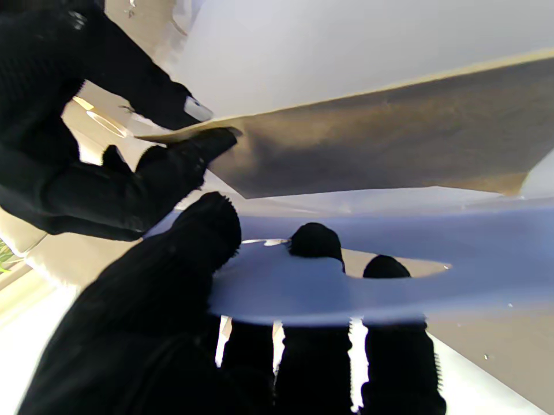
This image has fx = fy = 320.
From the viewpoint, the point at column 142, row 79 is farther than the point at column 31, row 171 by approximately 22 mm.
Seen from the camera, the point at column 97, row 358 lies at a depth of 51 mm.
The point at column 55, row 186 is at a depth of 111 mm.
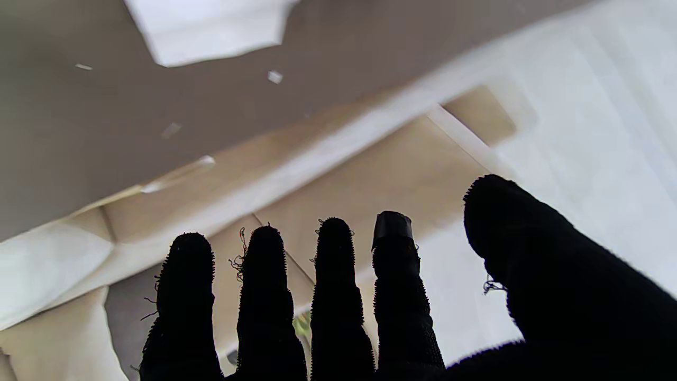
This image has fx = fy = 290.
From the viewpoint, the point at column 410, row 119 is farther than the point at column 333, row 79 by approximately 156 mm.
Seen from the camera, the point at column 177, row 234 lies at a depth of 523 mm.
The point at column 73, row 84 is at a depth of 221 mm.
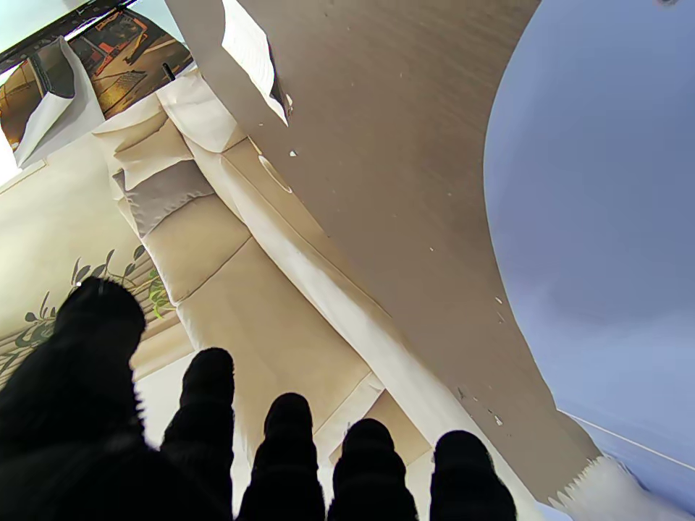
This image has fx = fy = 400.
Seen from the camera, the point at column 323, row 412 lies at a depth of 553 mm.
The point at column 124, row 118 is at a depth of 1071 mm.
